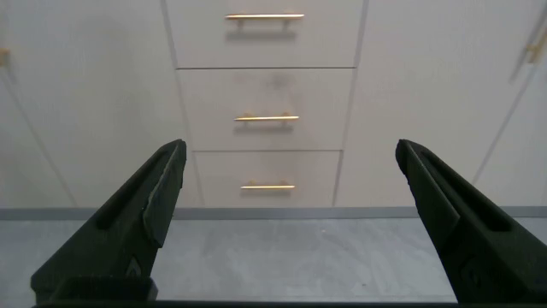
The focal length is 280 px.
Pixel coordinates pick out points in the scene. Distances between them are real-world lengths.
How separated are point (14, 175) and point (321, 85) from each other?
3.044 ft

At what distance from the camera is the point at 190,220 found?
0.957 m

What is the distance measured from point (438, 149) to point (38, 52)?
0.994m

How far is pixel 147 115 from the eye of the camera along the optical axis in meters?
0.691

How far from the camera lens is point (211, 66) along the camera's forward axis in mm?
614

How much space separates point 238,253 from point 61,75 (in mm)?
654

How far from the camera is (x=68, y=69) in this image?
0.626 meters

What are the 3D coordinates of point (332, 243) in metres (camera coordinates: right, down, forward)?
(0.190, 0.277, 0.869)

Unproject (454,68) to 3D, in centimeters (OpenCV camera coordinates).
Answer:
(41.0, -19.6, 62.0)

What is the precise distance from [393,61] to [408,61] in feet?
0.105

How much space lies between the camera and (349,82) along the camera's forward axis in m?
0.637

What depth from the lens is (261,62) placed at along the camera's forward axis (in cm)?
60.8

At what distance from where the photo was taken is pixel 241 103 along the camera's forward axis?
0.666 m

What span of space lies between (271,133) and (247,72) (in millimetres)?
166

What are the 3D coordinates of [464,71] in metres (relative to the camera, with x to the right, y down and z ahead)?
(0.437, -0.190, 0.625)

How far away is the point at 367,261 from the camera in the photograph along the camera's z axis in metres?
0.817

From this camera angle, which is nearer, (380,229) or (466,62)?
(466,62)

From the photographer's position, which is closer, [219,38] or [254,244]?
[219,38]

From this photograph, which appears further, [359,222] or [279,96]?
[359,222]

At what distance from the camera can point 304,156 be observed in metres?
0.755

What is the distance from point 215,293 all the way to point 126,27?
0.679 m
